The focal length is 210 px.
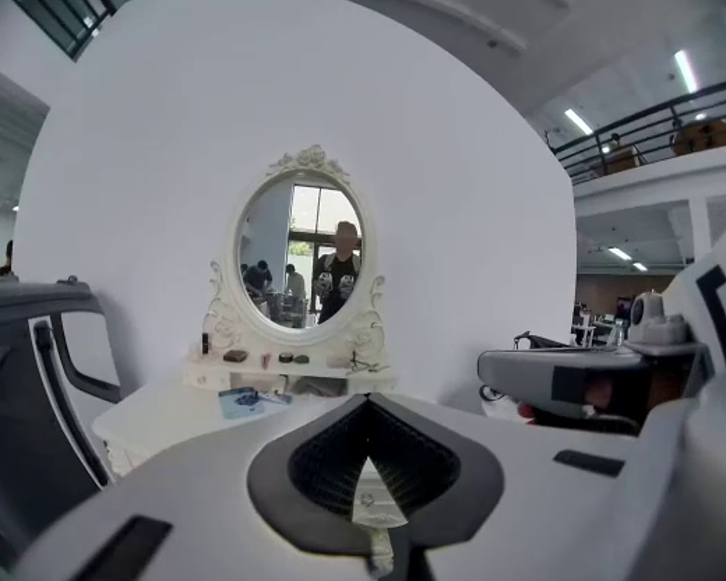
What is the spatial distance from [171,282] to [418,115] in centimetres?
119.2

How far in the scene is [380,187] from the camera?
0.74m

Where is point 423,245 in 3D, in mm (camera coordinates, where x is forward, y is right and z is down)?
(788, 234, -177)

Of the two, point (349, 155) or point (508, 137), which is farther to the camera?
point (508, 137)

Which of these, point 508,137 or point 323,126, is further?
point 508,137

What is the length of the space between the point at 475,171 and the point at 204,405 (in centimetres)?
134.2

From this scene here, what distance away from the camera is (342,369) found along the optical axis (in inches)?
26.31

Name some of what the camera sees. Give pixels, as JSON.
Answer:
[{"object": "mirror", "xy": [300, 252]}]

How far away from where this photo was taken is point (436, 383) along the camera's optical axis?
829 millimetres

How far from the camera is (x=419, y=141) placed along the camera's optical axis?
30.09 inches

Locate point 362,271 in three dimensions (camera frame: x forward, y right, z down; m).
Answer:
(0.746, -0.003, -0.067)

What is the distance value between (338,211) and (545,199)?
1198mm

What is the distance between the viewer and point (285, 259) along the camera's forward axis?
0.71 meters

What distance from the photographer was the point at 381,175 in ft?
2.43

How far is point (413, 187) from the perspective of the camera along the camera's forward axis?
769 millimetres

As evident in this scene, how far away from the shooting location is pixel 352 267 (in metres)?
0.75

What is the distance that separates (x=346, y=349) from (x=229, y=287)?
18.18 inches

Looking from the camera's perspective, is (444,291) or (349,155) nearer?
(349,155)
